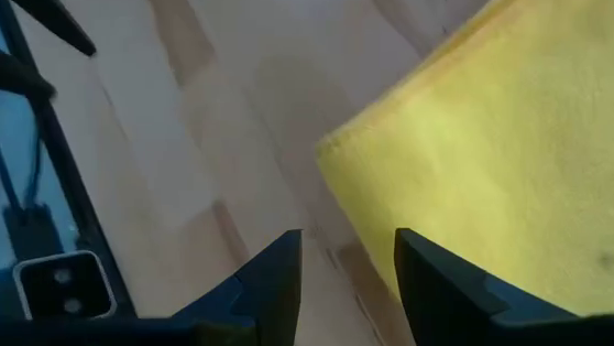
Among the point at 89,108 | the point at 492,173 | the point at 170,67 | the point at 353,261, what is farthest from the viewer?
the point at 89,108

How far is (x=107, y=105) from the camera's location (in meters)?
0.235

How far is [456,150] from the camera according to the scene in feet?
0.482

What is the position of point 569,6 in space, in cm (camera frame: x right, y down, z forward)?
(9.7, -6.2, 12.9)

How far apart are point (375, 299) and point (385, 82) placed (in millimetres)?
98

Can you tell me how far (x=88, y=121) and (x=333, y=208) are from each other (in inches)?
7.19

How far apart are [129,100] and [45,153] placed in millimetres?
88

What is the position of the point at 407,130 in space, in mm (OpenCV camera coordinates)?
(44, -18, 154)

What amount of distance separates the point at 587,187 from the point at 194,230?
186mm

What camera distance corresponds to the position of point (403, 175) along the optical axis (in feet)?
0.506

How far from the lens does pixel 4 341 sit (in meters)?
0.035

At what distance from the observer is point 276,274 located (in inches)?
2.87

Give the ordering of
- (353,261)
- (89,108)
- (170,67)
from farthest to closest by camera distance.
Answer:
(89,108), (170,67), (353,261)

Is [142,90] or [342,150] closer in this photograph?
[342,150]

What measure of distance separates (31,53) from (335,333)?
29.3 centimetres

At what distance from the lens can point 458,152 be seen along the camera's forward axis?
0.146 m

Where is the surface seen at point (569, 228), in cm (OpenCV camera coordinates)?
(9.9, 2.1, 13.0)

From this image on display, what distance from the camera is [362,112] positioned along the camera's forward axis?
0.163m

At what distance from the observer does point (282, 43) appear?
0.183 m

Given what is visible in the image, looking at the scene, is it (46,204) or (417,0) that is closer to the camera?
(417,0)

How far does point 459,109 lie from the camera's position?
146 millimetres

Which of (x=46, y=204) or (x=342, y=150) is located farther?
(x=46, y=204)
